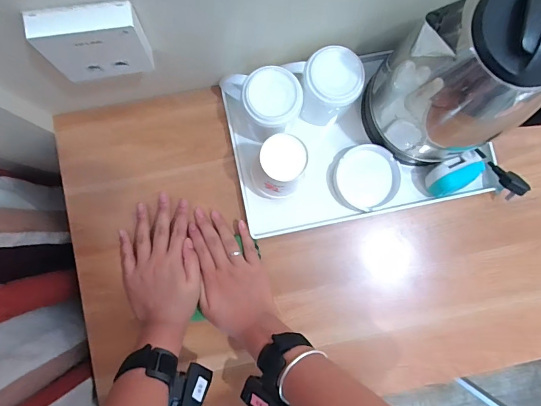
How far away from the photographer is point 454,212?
1.703 feet

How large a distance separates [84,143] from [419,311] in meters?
0.495

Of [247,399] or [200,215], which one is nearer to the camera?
[247,399]

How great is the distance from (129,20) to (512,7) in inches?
12.22

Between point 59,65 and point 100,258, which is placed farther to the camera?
point 100,258

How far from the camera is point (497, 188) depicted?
0.503m

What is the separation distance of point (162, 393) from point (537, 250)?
51.5 centimetres

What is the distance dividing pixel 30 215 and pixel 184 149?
21.9 centimetres

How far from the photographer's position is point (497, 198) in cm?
52.4

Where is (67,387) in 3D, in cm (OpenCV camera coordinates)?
(-23.2, 21.0, 42.8)

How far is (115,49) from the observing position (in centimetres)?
34.6

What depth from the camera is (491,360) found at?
50.6 centimetres

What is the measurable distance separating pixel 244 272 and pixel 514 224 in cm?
38.1

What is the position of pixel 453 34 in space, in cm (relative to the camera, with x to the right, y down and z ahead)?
(16.2, -15.0, 33.5)

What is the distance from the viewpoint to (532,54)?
294 millimetres

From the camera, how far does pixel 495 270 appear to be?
519mm

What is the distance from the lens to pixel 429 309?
0.512 metres

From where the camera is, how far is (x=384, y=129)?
1.600 ft

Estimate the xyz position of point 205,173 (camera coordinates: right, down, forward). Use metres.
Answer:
(-0.089, -0.040, 0.513)

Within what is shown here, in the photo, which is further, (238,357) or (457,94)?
(238,357)

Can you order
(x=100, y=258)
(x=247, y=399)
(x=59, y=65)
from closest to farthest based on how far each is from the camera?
(x=59, y=65)
(x=247, y=399)
(x=100, y=258)

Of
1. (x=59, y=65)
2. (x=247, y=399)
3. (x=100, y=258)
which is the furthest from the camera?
(x=100, y=258)

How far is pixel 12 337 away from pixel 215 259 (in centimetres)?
24.5
